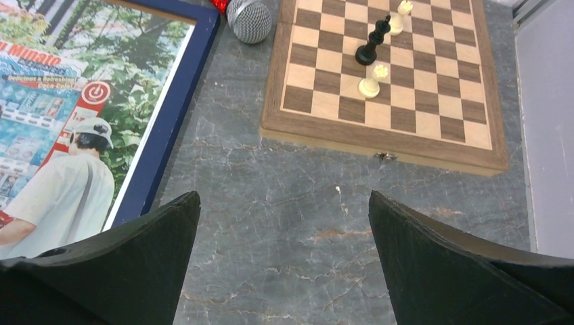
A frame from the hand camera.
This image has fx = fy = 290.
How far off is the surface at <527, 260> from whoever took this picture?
2.4 inches
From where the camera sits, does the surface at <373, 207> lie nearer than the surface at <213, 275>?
Yes
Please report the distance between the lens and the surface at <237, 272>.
10.9 inches
